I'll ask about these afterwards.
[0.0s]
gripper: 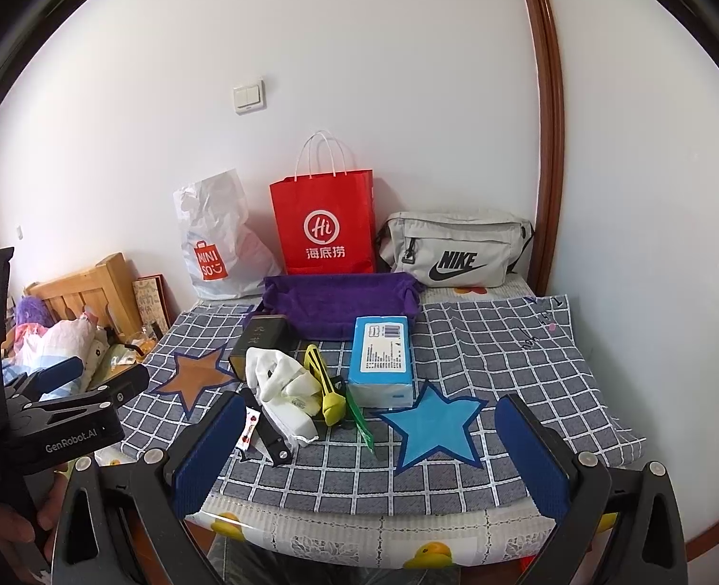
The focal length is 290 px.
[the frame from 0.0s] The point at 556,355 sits 44.3 cm from the camera.
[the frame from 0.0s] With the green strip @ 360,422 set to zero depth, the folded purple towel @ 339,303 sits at 31.9 cm.
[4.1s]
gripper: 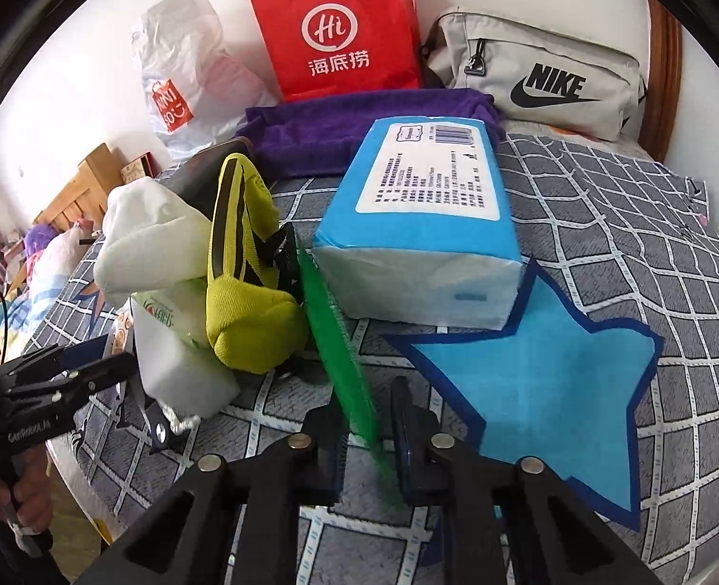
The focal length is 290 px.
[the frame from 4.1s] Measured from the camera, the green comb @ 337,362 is 10.9 cm away.
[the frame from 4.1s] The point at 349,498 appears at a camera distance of 10.3 cm.
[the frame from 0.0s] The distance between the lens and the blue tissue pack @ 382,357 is 42.0 cm.
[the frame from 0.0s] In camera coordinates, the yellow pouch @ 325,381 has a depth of 36.0 cm.
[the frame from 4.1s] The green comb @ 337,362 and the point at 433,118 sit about 19.1 cm from each other.
